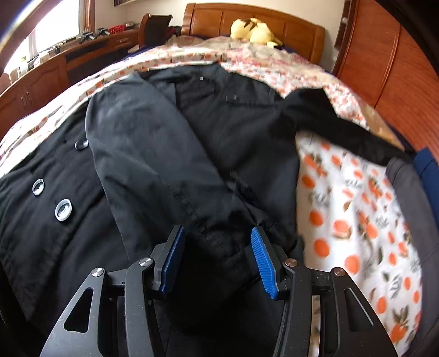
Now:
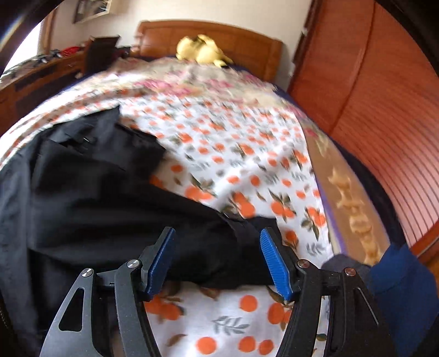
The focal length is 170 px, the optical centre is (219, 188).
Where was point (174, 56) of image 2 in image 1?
[229, 36]
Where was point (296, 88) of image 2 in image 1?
[341, 71]
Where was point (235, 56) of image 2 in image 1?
[284, 39]
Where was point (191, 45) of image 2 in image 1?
[245, 27]
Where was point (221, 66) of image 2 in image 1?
[274, 47]
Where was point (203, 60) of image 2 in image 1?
[257, 40]
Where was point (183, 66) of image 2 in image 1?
[240, 44]
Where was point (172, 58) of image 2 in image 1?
[227, 37]
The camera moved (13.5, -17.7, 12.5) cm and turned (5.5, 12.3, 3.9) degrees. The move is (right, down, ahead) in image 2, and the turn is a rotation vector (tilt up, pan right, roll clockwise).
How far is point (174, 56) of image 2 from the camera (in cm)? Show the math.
In image 1: (229, 36)
Lens distortion: too large to triangulate
Estimated depth ≈ 110.5 cm
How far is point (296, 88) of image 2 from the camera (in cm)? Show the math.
In image 1: (341, 71)
Lens distortion: too large to triangulate
Estimated depth ≈ 105.7 cm
